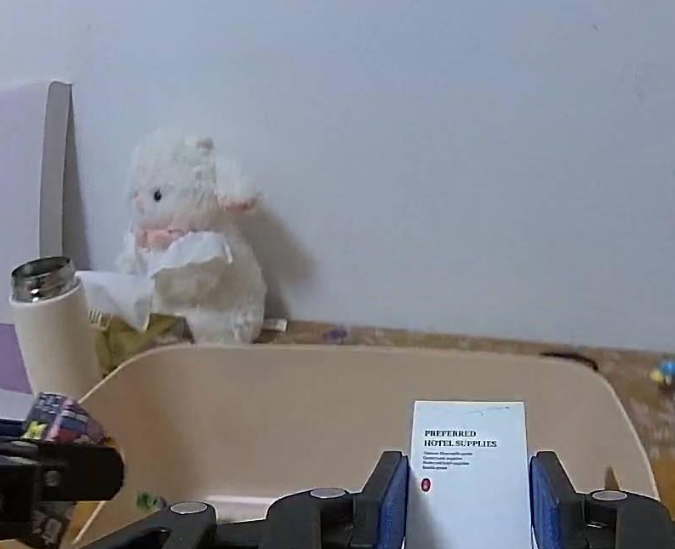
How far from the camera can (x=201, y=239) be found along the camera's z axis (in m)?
0.611

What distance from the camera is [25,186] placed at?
719 millimetres

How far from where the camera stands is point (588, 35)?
20.91 inches

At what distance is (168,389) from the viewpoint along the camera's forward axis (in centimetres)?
40.9

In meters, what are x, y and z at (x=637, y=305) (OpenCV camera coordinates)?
(0.304, 0.029, 0.597)

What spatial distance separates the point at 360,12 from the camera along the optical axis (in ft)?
1.954

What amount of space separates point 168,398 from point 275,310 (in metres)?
0.334

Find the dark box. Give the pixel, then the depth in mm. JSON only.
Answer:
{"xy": [62, 419], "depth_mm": 197}

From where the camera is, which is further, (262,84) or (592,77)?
(262,84)

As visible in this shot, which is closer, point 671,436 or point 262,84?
point 671,436

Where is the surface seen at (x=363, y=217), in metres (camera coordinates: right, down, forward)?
(0.027, -0.059, 0.666)

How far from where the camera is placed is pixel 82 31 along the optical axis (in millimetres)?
705

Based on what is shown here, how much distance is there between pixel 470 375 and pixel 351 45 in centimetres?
38.1

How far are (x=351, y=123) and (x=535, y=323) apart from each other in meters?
0.282

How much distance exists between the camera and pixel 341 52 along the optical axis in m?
0.616

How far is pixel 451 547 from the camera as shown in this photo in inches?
4.71

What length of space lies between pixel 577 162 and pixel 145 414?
443 millimetres

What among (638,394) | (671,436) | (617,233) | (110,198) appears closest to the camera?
(671,436)
